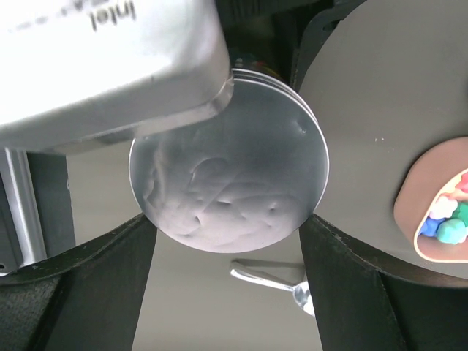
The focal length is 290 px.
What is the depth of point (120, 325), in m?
0.101
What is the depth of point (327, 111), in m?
0.211
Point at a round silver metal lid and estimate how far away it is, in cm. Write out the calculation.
Location: (228, 176)
Edges: (156, 226), (314, 114)
Size in the image = sqrt((314 - 156)^2 + (226 - 114)^2) = 194 px
Real size: about 8.2 cm
Distance = focal length * real size / size in the image = 290 * 8.2 / 194 = 12.3 cm
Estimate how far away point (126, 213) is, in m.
0.253
